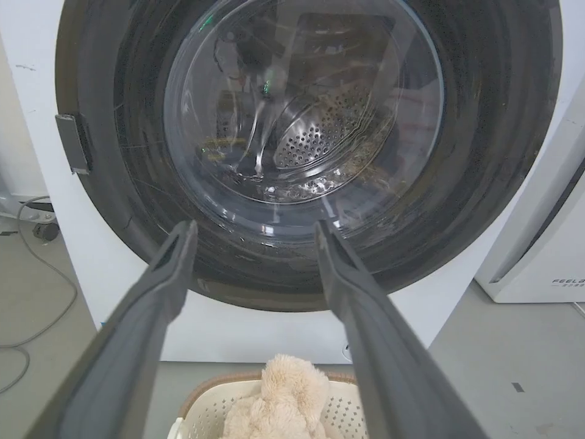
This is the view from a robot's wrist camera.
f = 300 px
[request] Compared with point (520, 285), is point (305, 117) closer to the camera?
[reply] yes
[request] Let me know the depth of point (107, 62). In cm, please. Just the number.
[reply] 25.0
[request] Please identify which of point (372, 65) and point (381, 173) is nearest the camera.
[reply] point (372, 65)
